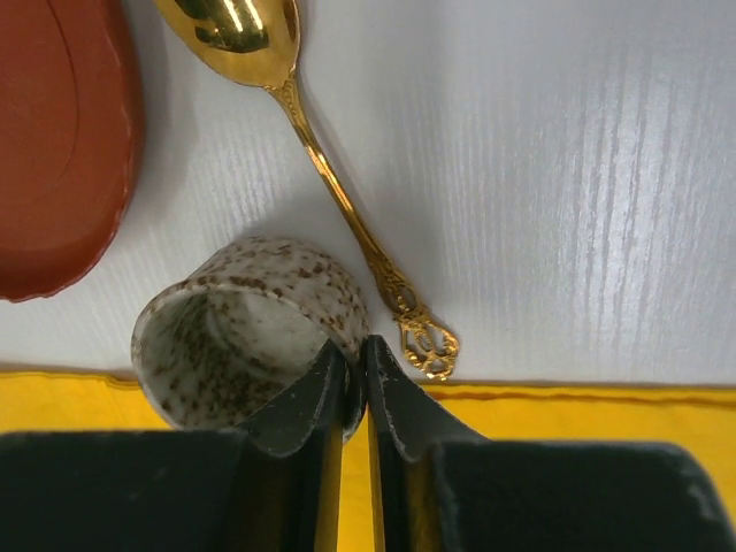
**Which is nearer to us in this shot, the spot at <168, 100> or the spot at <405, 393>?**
spot at <405, 393>

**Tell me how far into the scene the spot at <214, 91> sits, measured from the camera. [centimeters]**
13.5

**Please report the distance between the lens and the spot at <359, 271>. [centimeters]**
15.3

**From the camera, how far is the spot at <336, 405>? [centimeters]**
8.7

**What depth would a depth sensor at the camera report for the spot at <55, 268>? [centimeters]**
17.4

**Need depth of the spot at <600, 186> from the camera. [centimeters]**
12.3

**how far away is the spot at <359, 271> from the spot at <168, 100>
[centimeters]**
8.1

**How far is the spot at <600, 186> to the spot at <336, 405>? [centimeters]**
9.3

